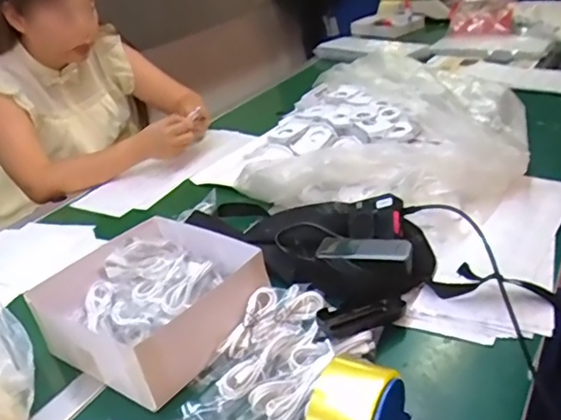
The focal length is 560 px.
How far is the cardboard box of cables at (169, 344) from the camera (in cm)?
70.7
